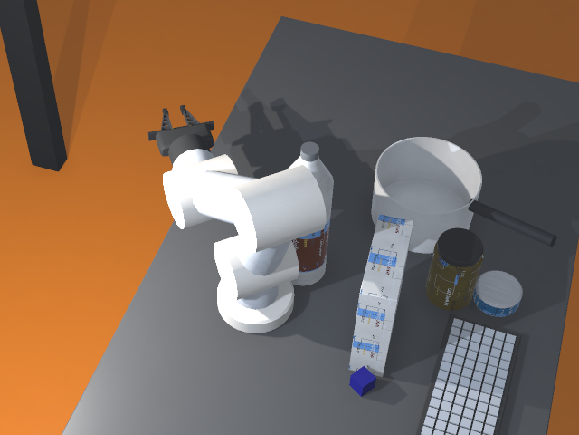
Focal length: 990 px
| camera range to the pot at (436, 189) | 2.0 meters |
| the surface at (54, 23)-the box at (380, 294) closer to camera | the box at (380, 294) |
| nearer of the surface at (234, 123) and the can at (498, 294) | the can at (498, 294) |
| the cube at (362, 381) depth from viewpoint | 1.7 meters |
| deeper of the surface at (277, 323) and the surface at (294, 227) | the surface at (277, 323) |
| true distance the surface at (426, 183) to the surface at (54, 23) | 1.8 meters |
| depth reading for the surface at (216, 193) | 1.6 meters |
